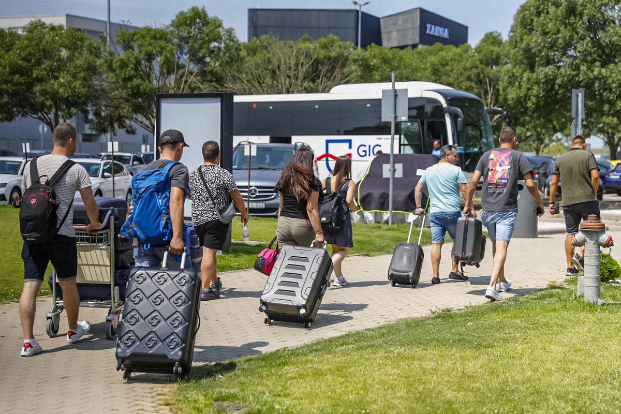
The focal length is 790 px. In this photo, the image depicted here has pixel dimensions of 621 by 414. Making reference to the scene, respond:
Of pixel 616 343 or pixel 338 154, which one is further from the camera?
pixel 338 154

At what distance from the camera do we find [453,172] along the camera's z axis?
10125 mm

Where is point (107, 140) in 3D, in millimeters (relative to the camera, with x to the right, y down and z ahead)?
(-17165, -5620, 66750)

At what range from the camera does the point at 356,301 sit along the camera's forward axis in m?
9.12

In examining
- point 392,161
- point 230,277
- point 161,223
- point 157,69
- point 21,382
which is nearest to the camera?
point 21,382

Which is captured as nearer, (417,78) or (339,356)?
(339,356)

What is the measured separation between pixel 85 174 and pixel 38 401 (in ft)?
6.83

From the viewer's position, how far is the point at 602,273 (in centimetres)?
988

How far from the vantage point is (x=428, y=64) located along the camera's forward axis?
59969 millimetres

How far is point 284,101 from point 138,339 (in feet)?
76.6

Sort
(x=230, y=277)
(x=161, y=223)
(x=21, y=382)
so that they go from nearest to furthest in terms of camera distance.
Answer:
1. (x=21, y=382)
2. (x=161, y=223)
3. (x=230, y=277)

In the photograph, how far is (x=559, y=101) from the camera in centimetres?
3019

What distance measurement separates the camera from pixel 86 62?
138 feet

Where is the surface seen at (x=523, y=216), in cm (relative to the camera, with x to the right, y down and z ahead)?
(447, 20, 1655)

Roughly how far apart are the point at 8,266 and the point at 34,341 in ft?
17.5

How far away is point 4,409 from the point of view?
495 centimetres

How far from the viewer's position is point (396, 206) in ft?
58.3

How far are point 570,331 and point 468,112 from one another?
772 inches

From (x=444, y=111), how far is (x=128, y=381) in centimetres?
2063

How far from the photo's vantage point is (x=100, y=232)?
6824 millimetres

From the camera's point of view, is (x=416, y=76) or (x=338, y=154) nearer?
(x=338, y=154)

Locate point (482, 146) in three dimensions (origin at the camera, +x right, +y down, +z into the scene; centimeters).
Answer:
(563, -197, 2584)

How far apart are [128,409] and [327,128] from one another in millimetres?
23131
